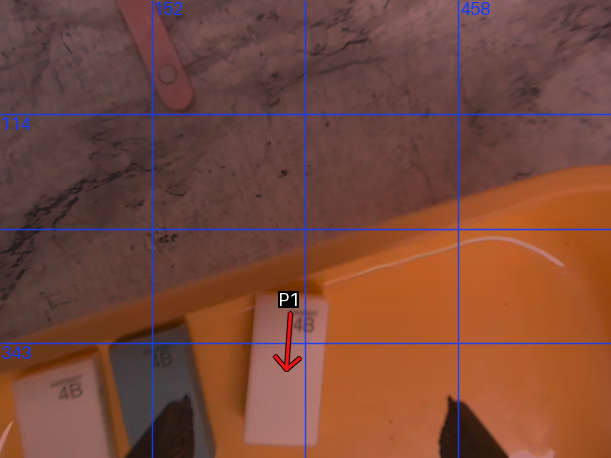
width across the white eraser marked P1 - 0.9 in
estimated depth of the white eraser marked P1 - 5.7 in
